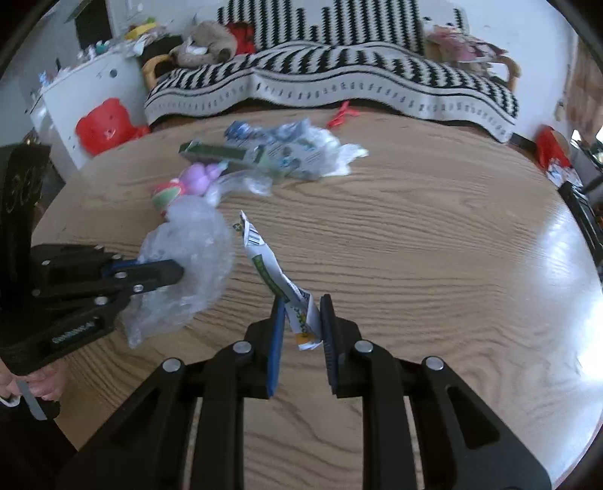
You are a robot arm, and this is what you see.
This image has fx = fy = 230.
* **the spot at (118,198) depth:** 10.1 in
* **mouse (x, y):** Not in the image
* **green-and-white wrapper position in the image:** (275,275)
